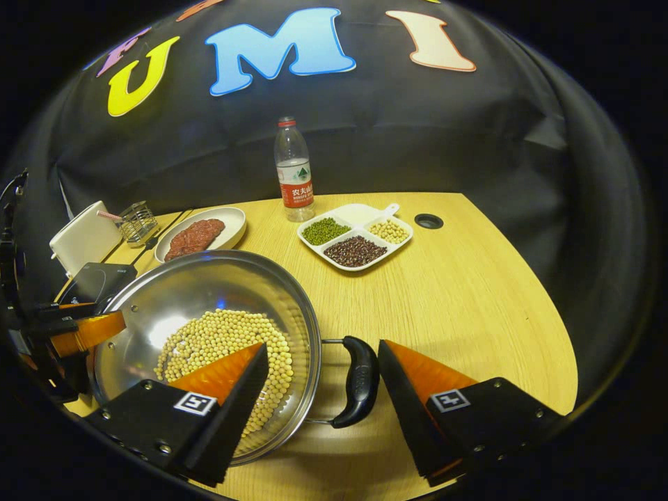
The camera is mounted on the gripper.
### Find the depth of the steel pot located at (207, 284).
Somewhere near 9.3 inches.

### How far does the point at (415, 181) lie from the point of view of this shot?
Looks like 18.8 inches.

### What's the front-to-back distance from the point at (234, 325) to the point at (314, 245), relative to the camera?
4.3 inches behind.

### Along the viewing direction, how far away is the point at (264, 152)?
The point at (264, 152) sits about 17.9 inches away.

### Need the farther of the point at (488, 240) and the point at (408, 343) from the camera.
Looks like the point at (488, 240).

